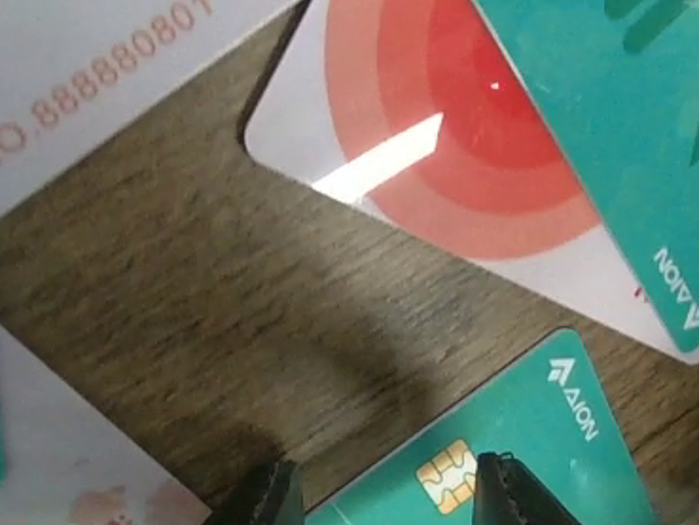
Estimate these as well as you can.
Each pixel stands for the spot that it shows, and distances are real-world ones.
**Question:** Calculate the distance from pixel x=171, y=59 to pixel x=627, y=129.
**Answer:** About 58 mm.

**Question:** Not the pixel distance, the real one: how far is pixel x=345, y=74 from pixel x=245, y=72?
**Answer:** About 11 mm.

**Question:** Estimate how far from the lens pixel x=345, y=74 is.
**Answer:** About 78 mm.

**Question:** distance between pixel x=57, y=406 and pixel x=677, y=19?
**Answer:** About 86 mm.

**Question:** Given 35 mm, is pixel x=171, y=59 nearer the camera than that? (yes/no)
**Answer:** No.

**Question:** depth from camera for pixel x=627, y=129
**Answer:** About 94 mm.

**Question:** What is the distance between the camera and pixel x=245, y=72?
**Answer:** About 75 mm.

